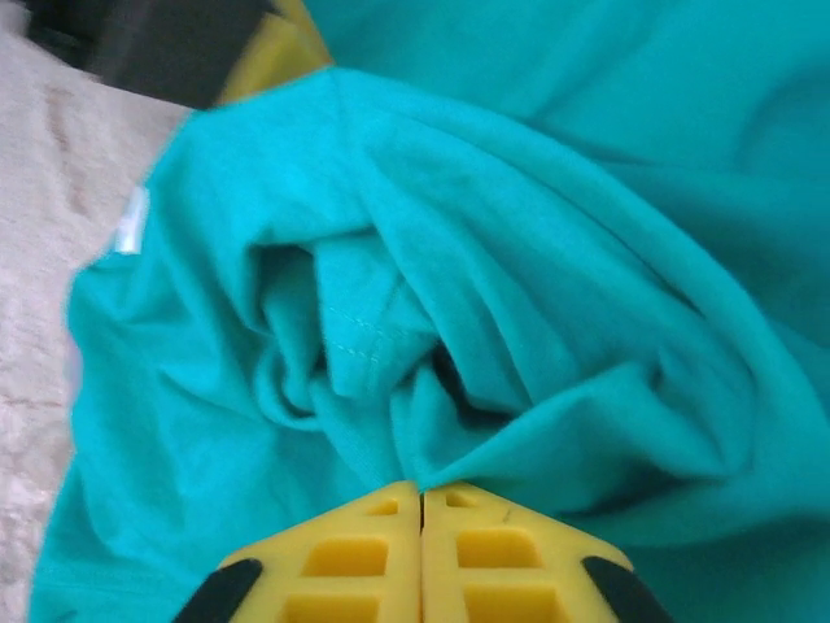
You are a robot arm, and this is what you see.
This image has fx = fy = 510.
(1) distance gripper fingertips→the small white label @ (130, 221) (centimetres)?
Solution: about 21.2 cm
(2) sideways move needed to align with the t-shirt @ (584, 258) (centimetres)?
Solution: 3.1 cm to the right
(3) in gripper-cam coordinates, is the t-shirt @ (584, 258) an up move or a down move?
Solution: up
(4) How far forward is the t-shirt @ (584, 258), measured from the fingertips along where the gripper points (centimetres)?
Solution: about 2.3 cm
